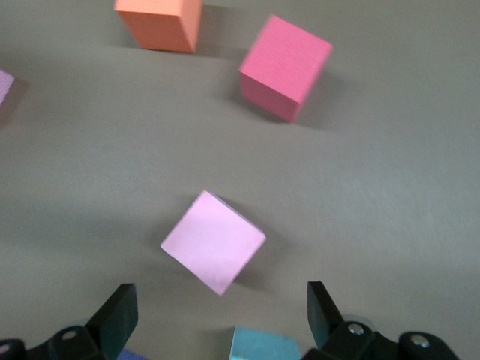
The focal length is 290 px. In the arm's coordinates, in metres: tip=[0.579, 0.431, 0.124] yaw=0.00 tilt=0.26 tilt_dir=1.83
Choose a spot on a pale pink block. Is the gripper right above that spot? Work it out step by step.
Pale pink block: at (214, 241)
Where the gripper would land: (233, 267)
Error right in the image ≈ -0.016 m
Error up in the image ≈ 0.020 m
Image right, in the arm's axes = (cos(yaw), sin(yaw)) = (cos(0.00), sin(0.00)) = (1.000, 0.000)
Image up, in the arm's axes = (-sin(yaw), cos(yaw)) = (0.000, 1.000)
Move = error right * image right + error up * image up = -0.016 * (1.000, 0.000) + 0.020 * (0.000, 1.000) = (-0.016, 0.020) m
New position = tip + move = (0.579, 0.431) + (-0.016, 0.020) = (0.563, 0.451) m
Distance to move = sqrt((-0.016)^2 + 0.020^2) = 0.026 m
Lined up (within 0.02 m)? 0.026 >= 0.02, so no
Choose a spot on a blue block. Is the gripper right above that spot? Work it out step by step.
Blue block: at (252, 344)
Where the gripper would land: (233, 267)
Error right in the image ≈ 0.013 m
Error up in the image ≈ -0.070 m
Image right, in the arm's axes = (cos(yaw), sin(yaw)) = (cos(0.00), sin(0.00)) = (1.000, 0.000)
Image up, in the arm's axes = (-sin(yaw), cos(yaw)) = (0.000, 1.000)
Move = error right * image right + error up * image up = 0.013 * (1.000, 0.000) + (-0.070) * (0.000, 1.000) = (0.013, -0.070) m
New position = tip + move = (0.579, 0.431) + (0.013, -0.070) = (0.592, 0.361) m
Distance to move = sqrt(0.013^2 + (-0.070)^2) = 0.071 m
Lined up (within 0.02 m)? 0.071 >= 0.02, so no
